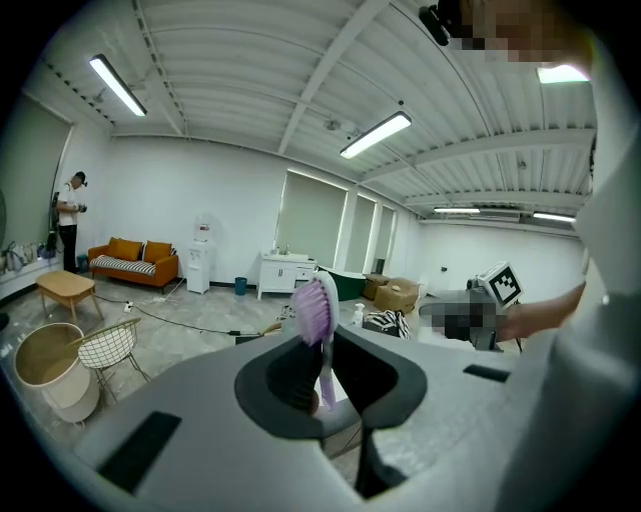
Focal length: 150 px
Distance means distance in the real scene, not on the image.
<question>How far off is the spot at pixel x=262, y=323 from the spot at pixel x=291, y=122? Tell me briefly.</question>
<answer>About 2.69 metres apart.</answer>
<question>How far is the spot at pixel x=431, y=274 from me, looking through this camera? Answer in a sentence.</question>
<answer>That's 4.39 metres.</answer>
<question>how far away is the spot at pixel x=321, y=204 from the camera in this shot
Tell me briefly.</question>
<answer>Close to 3.24 metres.</answer>
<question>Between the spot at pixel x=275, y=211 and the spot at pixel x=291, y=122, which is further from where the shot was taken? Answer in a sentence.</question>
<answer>I think the spot at pixel x=275, y=211.</answer>
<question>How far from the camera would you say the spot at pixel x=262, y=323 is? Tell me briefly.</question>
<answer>Maybe 1.81 metres.</answer>
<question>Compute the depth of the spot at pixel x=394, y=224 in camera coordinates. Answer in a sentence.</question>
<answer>That's 4.31 metres.</answer>
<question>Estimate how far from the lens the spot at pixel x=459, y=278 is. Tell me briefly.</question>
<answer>3.59 metres.</answer>
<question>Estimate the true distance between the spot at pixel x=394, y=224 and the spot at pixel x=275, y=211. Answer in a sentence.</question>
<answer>My estimate is 3.43 metres.</answer>
